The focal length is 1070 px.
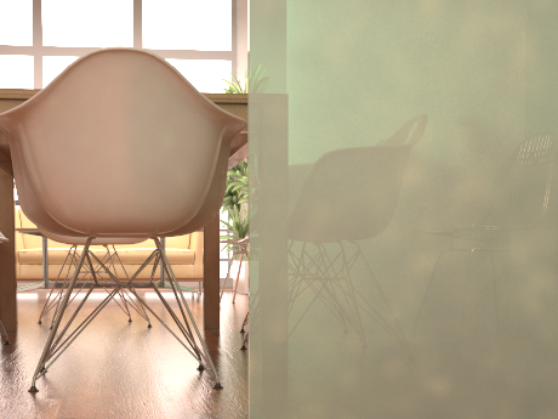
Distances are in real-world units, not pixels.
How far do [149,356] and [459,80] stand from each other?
2.24 m

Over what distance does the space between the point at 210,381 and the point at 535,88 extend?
1.51 metres

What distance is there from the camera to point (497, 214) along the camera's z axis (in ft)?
5.62

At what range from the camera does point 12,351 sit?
12.8 feet

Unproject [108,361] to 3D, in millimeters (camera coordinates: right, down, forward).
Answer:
(-569, 504, 3532)

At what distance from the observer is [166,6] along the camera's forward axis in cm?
1142

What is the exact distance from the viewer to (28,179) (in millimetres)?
3104

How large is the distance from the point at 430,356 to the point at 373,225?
0.74ft

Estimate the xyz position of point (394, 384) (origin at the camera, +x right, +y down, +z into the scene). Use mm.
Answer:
(183, 276, 1677)

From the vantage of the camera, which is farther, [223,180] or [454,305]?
[223,180]

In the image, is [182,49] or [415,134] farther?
[182,49]

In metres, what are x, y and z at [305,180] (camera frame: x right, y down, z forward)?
(0.04, -0.04, 1.67)

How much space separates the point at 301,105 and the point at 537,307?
0.50 meters

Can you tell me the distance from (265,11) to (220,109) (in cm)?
118

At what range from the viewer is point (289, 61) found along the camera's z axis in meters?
1.67

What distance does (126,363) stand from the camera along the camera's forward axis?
3452mm

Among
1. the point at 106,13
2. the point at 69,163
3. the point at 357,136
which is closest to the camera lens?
the point at 357,136

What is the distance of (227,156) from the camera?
10.5 feet

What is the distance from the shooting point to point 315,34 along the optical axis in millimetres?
1681

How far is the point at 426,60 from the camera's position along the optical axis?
5.60ft

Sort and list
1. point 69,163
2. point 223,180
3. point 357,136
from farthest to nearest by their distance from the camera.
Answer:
point 223,180, point 69,163, point 357,136

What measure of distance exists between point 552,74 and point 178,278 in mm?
7887

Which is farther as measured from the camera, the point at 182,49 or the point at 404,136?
the point at 182,49
